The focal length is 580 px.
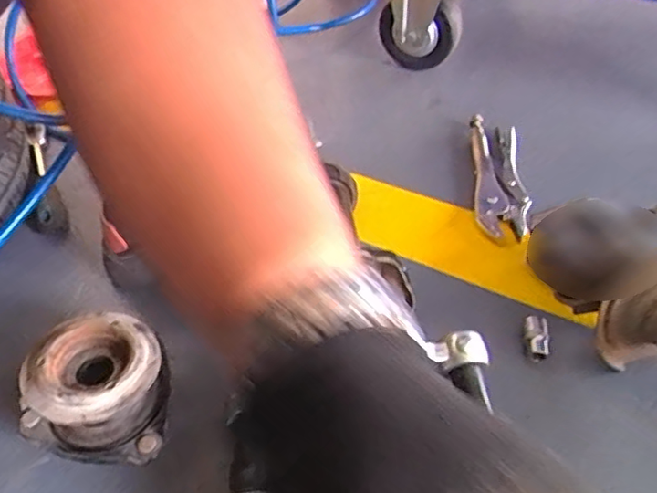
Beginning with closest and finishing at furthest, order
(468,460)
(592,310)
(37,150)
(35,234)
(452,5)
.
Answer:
(468,460) < (592,310) < (35,234) < (37,150) < (452,5)

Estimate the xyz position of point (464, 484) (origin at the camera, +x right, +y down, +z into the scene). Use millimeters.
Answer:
(30, 52, 127)

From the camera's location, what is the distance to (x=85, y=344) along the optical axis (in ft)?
1.541

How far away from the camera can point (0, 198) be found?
63.5cm

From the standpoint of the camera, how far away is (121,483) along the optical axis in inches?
18.45

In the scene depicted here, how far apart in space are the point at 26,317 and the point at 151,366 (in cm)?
22.0

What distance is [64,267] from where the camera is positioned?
25.11 inches

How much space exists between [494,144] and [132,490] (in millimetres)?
578

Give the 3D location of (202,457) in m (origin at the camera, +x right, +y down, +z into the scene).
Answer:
(-0.105, 0.176, 0.481)

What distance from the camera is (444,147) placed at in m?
0.812

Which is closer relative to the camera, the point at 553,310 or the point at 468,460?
the point at 468,460

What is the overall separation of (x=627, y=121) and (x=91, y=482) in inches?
29.80

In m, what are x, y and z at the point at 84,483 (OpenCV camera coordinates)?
(-0.197, 0.192, 0.466)

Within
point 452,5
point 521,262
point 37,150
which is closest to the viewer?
point 521,262

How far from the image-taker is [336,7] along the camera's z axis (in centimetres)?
118.1

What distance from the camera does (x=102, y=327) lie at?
475mm

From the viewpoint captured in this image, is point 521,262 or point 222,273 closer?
point 222,273

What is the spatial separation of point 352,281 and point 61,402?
33.3 cm

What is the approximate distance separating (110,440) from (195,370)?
0.094m

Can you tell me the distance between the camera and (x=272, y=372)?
0.167 m

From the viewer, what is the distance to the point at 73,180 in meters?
0.715

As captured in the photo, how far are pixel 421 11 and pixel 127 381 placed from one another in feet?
2.258

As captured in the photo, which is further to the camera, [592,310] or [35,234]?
[35,234]
